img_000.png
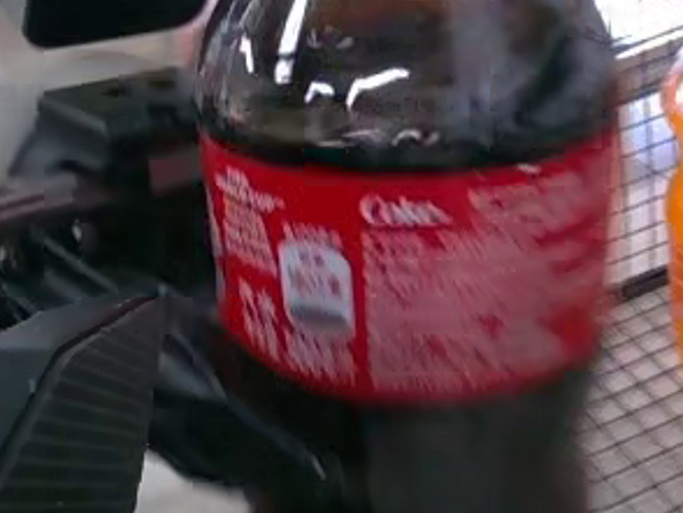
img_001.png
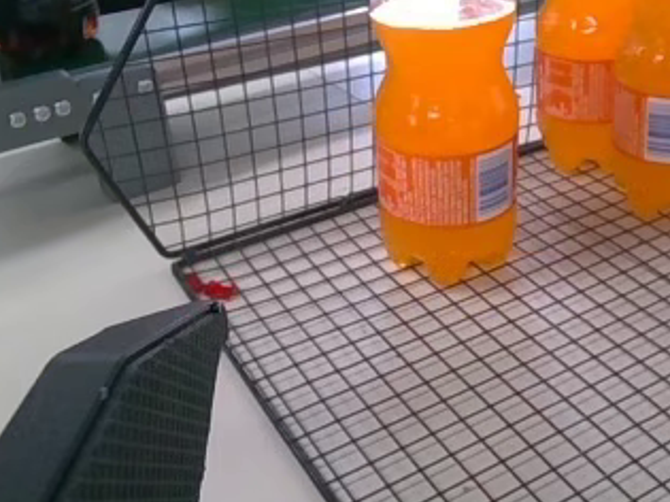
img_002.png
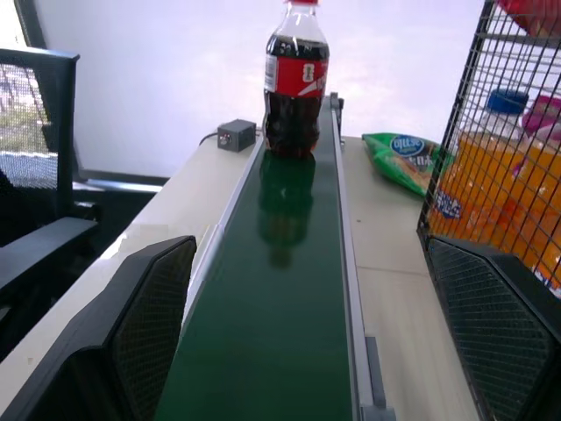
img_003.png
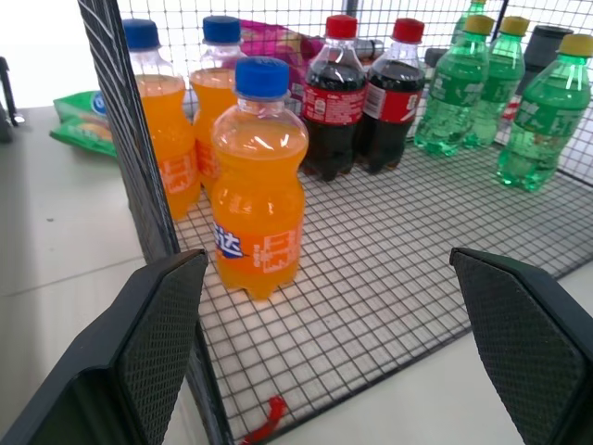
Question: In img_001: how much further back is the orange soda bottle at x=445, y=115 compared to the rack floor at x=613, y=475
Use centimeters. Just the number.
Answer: 5.6

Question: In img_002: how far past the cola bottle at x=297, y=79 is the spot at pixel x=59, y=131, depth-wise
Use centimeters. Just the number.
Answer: 38.0

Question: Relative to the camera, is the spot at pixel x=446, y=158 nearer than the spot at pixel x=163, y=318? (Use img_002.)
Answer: No.

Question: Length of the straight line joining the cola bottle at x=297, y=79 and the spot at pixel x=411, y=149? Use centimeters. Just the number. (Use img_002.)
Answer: 30.9

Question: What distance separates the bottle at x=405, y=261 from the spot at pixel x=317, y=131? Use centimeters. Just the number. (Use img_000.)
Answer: 1.9

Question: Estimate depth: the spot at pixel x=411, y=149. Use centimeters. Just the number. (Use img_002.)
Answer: 55.7

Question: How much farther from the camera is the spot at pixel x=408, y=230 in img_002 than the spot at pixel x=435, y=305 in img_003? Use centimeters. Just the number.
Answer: 11.4

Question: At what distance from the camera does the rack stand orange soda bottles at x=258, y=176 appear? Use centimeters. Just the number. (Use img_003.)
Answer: 21.1

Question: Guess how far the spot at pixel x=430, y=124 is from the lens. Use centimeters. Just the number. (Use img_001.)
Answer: 33.2

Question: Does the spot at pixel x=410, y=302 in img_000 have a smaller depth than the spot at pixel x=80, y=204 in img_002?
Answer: Yes.

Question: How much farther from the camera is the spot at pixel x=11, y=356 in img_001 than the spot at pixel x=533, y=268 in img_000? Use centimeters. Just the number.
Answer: 25.2

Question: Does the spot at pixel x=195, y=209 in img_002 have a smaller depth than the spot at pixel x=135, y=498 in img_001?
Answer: No.

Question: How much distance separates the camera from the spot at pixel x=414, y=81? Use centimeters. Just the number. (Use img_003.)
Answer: 35.9

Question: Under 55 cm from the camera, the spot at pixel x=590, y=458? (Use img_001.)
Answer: Yes.

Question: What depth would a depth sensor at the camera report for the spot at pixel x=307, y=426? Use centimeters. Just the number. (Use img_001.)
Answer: 31.1

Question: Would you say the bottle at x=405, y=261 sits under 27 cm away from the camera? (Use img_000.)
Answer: Yes.

